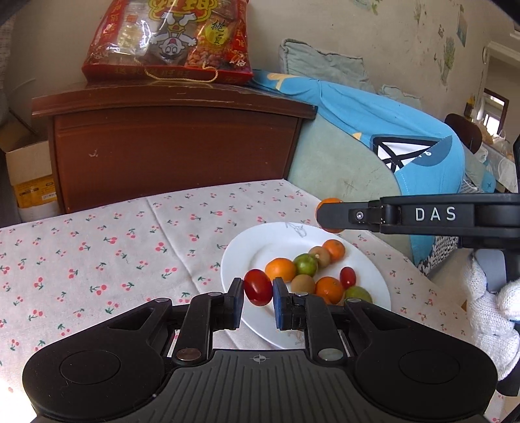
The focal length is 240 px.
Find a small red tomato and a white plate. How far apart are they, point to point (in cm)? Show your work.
Small red tomato: at (257, 284), depth ≈ 14.0 cm
White plate: at (264, 243), depth ≈ 30.5 cm
Difference across the image ≈ 1.4 cm
Depth difference = 30.5 - 14.0 = 16.5 cm
Straight-line distance = sqrt(difference across the image^2 + depth difference^2) = sqrt(1.4^2 + 16.5^2) = 16.6 cm
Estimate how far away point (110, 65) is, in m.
0.35
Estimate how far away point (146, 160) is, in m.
0.33
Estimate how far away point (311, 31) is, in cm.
67.7
